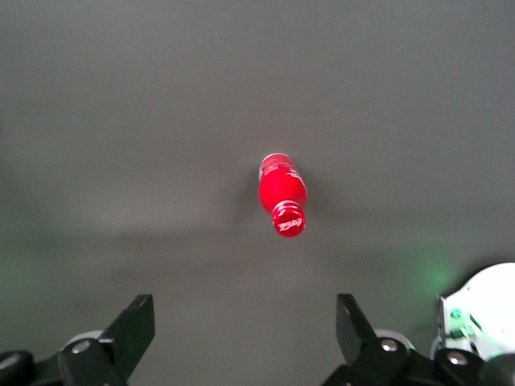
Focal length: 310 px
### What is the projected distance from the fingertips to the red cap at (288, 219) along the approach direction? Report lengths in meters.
0.110 meters

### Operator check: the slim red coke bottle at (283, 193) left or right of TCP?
Right

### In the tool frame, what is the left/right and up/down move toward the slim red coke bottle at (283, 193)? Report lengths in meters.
Right 0.030 meters and up 0.035 meters

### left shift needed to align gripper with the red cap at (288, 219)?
No

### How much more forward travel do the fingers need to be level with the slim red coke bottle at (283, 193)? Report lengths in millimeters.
149 millimeters

